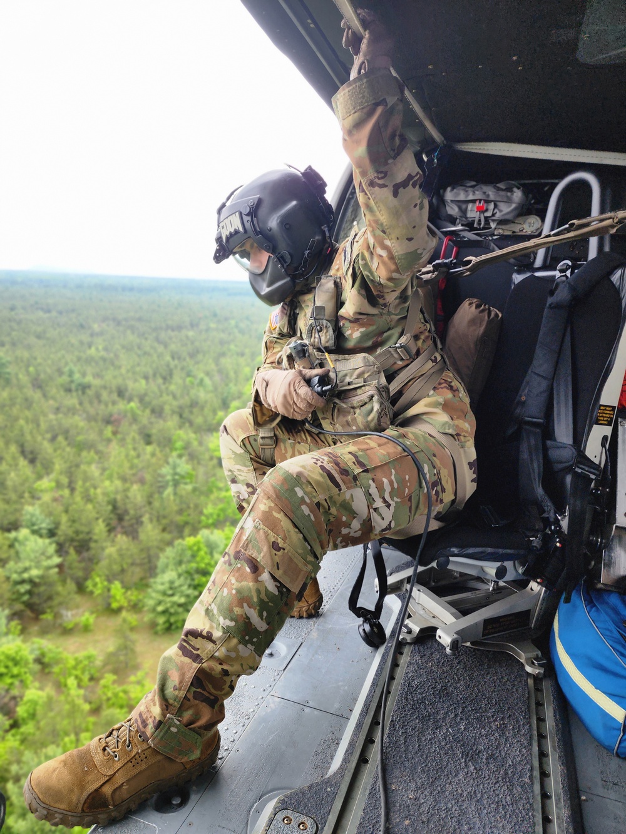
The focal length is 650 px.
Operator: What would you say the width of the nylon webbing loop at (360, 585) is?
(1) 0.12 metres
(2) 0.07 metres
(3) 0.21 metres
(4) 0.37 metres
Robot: 2
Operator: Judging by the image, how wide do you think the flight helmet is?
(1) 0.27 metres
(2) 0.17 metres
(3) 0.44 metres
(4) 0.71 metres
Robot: 1
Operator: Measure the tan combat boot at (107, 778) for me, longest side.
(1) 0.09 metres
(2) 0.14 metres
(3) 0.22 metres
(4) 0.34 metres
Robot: 4
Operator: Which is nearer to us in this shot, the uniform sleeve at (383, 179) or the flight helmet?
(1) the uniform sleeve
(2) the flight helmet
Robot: 1
